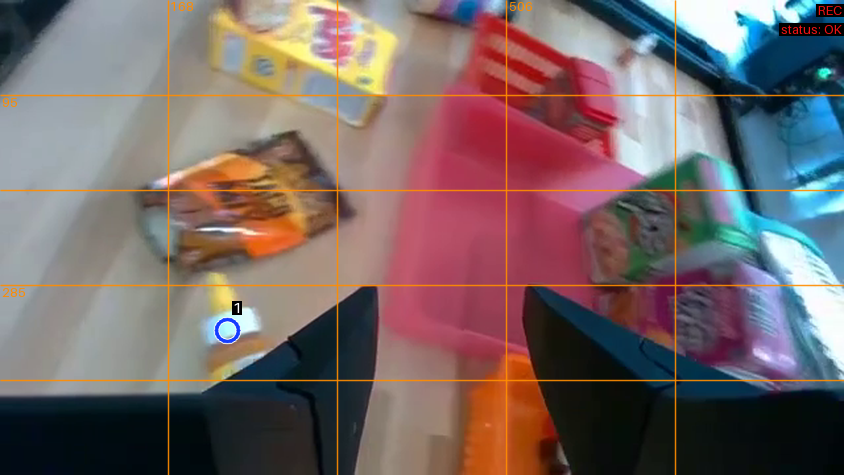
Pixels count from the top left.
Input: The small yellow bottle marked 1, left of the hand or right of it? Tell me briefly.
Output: Left.
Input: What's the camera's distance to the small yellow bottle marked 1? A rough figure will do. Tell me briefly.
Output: I'd say 223 millimeters.
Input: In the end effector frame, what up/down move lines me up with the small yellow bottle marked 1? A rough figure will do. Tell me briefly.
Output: It's 70 millimeters down.
